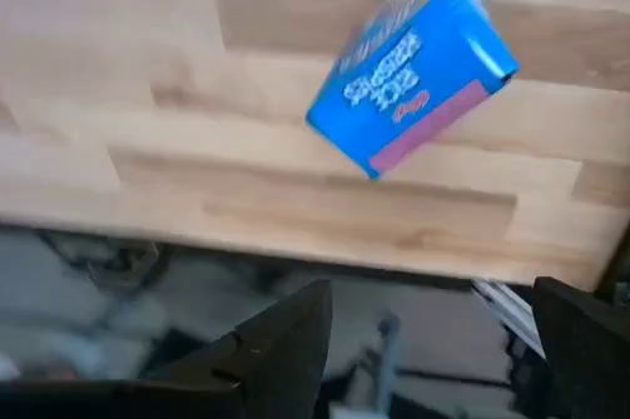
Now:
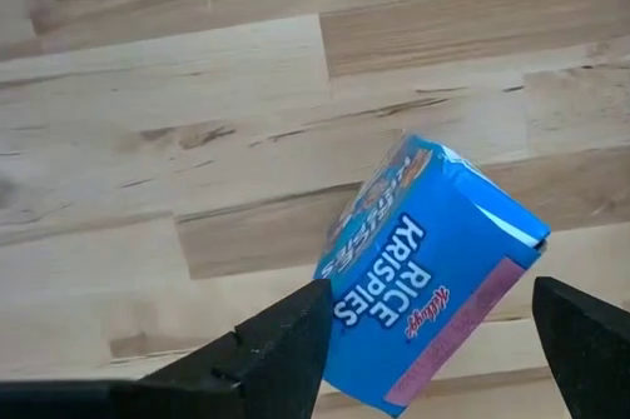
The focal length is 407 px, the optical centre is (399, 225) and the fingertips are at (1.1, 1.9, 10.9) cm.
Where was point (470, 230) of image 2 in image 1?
[455, 53]
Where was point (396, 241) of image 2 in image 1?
[398, 48]
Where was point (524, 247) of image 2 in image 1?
[493, 77]
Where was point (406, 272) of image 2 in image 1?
[401, 73]
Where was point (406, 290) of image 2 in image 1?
[398, 88]
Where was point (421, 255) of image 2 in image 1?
[414, 63]
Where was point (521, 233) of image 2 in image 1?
[493, 64]
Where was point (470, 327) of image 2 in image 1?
[438, 127]
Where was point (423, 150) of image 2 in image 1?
out of view
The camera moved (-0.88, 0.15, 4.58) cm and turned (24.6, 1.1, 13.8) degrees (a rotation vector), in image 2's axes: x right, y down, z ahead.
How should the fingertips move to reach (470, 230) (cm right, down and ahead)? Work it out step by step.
In image 1: (455, 53)
Lens distortion: small
Corrected for the turn = (455, 53) rotated by (-24.6, -1.1, -13.8) degrees = (424, 229)
Disparity in x = 424 − 470 = -46 px
Pixels from centre = 424 − 399 = 25 px
Depth = (focal length × move right − pixels from centre × move ahead) ÷ disparity = (407 × (-0.88) − 25 × 4.58) ÷ (-46) = (-358.16 − 114.5) ÷ (-46) = -472.66 ÷ (-46) = 10.3 cm
Right of the camera = (x − centre x) × depth ÷ focal length = (470 − 399) × 10.3 ÷ 407 = 1.8 cm
Down from the camera = (y − centre y) × depth ÷ focal length = (230 − 225) × 10.3 ÷ 407 = 0.1 cm
Offset = (right, down, depth) − fingertips = (1.8, 0.1, 10.3) − (1.1, 1.9, 10.9) = (0.7, -1.8, -0.6) cm
Is that point where the fingertips would close? no
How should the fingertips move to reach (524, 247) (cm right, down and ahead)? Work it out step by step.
In image 1: (493, 77)
Lens distortion: small
Corrected for the turn = (493, 77) rotated by (-24.6, -1.1, -13.8) degrees = (464, 241)
Disparity in x = 464 − 524 = -60 px
Pixels from centre = 464 − 399 = 65 px
Depth = (focal length × move right − pixels from centre × move ahead) ÷ disparity = (407 × (-0.88) − 65 × 4.58) ÷ (-60) = (-358.16 − 297.7) ÷ (-60) = -655.86 ÷ (-60) = 10.9 cm
Right of the camera = (x − centre x) × depth ÷ focal length = (524 − 399) × 10.9 ÷ 407 = 3.3 cm
Down from the camera = (y − centre y) × depth ÷ focal length = (247 − 225) × 10.9 ÷ 407 = 0.6 cm
Offset = (right, down, depth) − fingertips = (3.3, 0.6, 10.9) − (1.1, 1.9, 10.9) = (2.2, -1.3, 0.0) cm
Is that point where the fingertips would close? maybe
